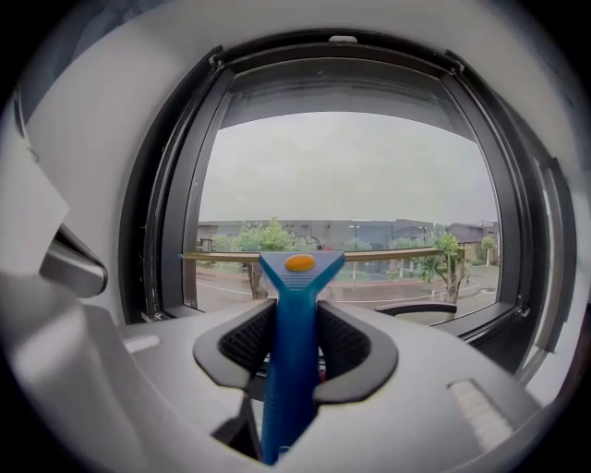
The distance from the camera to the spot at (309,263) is 115 mm.
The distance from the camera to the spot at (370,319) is 62 mm.
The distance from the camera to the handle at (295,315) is 88 mm.
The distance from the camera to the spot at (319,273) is 108 mm.
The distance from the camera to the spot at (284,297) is 96 mm.
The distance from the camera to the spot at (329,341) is 78 mm.
